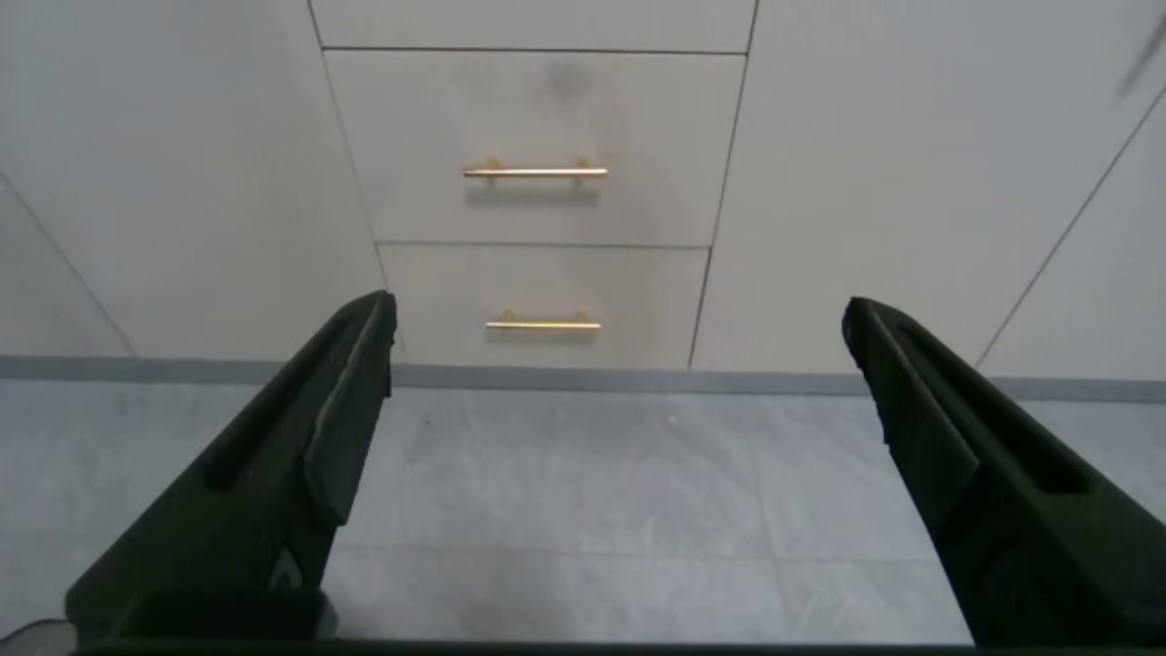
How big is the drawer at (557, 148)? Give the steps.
Actual size ≈ 38.8 cm
Edge pixels: (353, 146), (728, 150)
Size in the image = √((728 − 353)² + (150 − 146)²) = 375 px
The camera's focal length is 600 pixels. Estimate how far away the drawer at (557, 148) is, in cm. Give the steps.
Distance from the camera = focal length × actual size ÷ size in the image = 600 × 38.8 ÷ 375 = 62.1 cm
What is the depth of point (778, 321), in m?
0.763
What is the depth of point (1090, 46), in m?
0.535
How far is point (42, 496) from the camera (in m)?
0.836
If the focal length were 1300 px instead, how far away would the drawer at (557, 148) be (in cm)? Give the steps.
Distance from the camera = focal length × actual size ÷ size in the image = 1300 × 38.8 ÷ 375 = 134.5 cm
